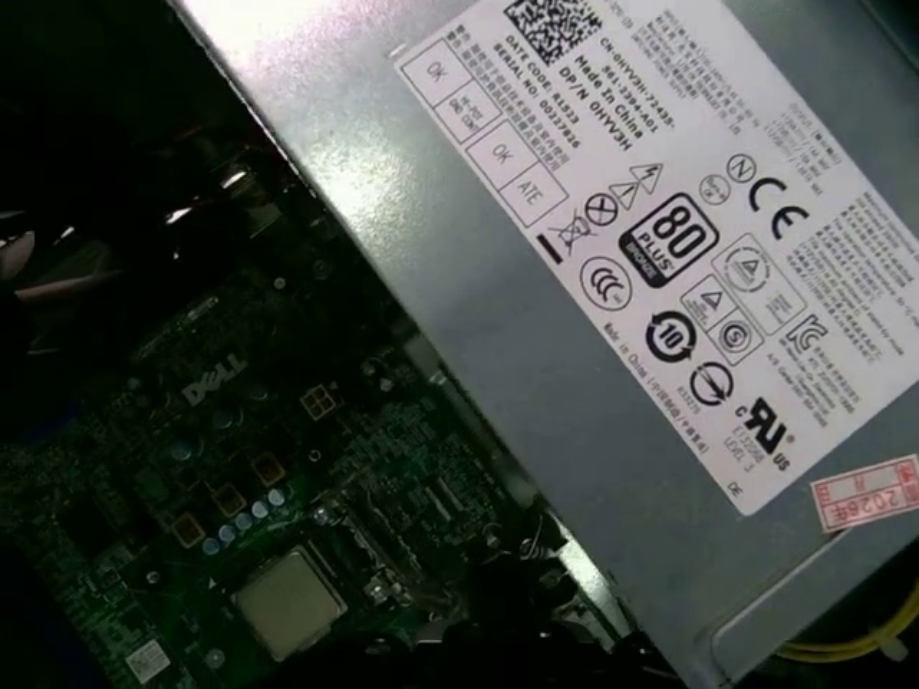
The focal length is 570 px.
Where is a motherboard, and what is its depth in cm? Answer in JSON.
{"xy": [260, 491], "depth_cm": 21.3}
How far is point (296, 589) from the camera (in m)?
0.207
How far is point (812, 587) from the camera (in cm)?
7.5
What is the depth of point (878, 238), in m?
0.078
